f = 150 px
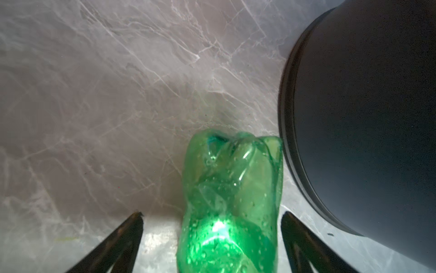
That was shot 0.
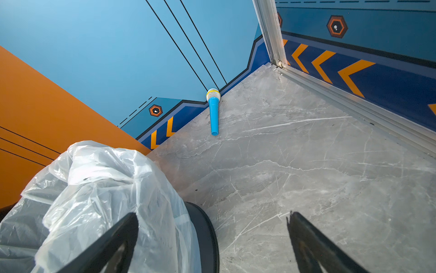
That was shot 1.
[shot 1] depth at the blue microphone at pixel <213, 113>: 50.0 cm
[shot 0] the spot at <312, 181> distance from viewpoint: 12.9 cm
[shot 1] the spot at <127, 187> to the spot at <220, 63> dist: 48.1 cm
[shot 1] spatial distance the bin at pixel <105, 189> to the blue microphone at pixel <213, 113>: 39.4 cm
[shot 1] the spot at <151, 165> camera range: 17.6 cm
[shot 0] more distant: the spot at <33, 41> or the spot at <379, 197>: the spot at <33, 41>
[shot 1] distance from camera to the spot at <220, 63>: 52.1 cm
